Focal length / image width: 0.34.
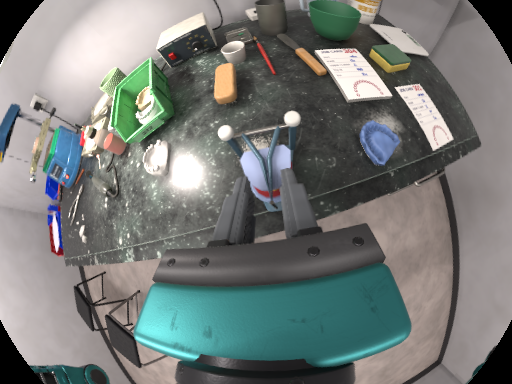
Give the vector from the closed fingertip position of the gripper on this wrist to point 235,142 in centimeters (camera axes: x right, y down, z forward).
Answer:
(-3.4, -5.3, 4.2)

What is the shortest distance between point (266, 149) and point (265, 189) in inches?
1.71

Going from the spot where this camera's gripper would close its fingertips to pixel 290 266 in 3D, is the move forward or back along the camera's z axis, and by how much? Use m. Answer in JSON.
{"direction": "back", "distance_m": 0.098}

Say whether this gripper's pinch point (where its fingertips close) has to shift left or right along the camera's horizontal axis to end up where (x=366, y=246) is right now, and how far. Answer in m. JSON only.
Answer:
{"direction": "right", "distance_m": 0.030}

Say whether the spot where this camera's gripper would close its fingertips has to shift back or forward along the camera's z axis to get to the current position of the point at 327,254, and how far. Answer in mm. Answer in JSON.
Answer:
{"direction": "back", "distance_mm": 99}

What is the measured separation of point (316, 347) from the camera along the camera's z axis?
29 mm

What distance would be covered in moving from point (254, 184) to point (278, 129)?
0.213ft

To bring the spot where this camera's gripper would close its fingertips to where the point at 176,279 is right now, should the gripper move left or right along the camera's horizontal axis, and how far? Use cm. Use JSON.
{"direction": "left", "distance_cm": 4.2}

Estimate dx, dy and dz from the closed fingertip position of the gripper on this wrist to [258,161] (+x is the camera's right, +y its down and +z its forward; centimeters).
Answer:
(-0.7, -2.7, 2.6)

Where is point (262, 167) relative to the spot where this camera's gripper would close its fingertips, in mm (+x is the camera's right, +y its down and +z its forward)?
(-3, -19, 19)

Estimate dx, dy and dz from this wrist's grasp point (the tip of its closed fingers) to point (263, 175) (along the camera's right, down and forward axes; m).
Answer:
(-0.002, -0.012, 0.023)

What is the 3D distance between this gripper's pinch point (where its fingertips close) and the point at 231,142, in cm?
7.3

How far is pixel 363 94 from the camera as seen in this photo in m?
0.225

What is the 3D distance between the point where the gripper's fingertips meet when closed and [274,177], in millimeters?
24

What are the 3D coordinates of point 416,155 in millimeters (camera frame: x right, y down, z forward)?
(275, -63, 200)

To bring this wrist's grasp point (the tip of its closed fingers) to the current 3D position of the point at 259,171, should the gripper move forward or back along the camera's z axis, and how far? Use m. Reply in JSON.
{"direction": "forward", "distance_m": 0.024}

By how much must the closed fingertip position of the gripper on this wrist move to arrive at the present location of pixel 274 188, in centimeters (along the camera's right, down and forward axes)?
(0.9, 0.2, 2.1)

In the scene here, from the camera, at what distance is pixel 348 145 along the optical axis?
22.7 centimetres

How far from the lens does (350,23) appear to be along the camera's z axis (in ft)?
0.628

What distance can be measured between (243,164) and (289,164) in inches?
1.91
